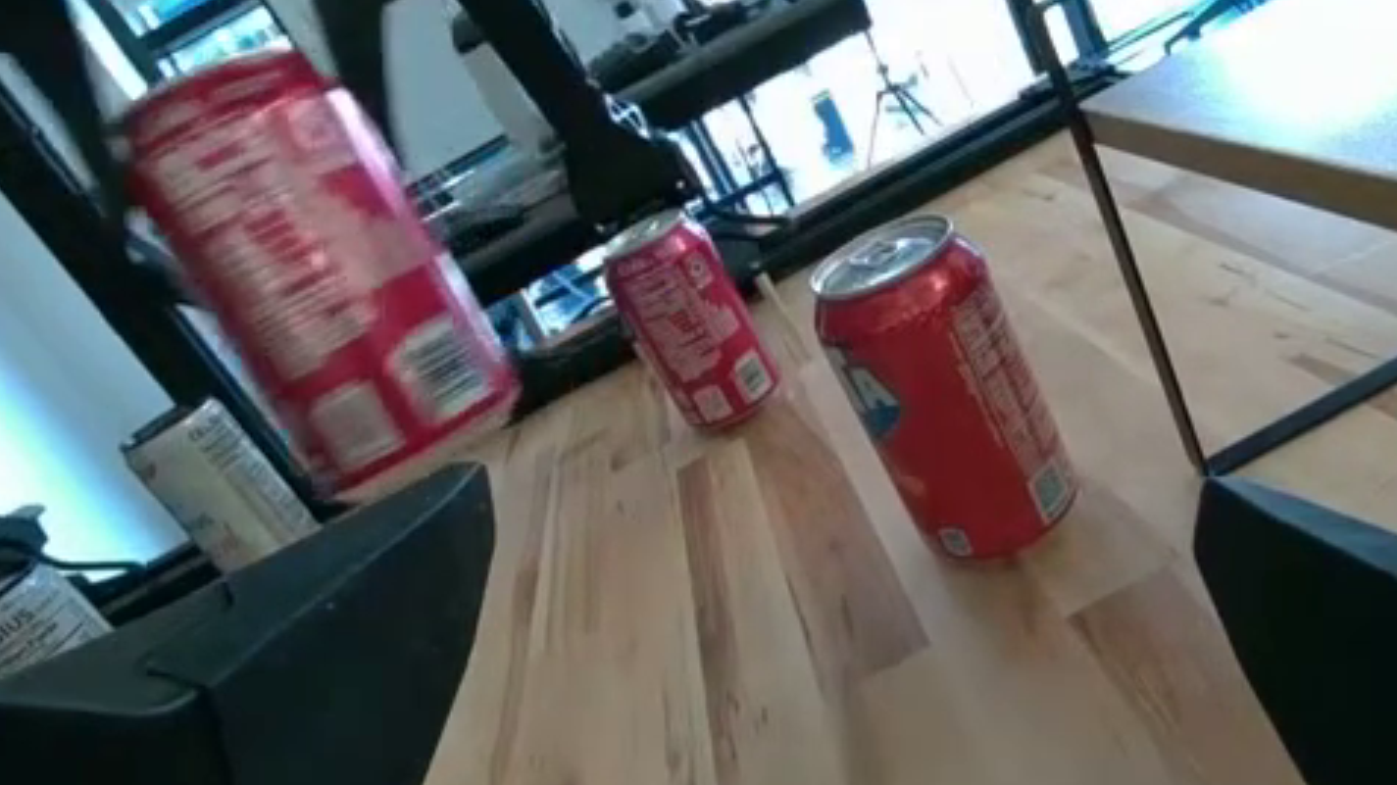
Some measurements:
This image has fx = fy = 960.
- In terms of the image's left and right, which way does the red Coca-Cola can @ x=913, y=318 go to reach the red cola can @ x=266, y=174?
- left
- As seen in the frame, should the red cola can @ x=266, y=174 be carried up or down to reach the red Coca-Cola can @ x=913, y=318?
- down
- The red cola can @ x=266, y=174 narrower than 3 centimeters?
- nope
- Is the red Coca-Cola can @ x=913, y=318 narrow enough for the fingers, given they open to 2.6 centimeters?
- nope
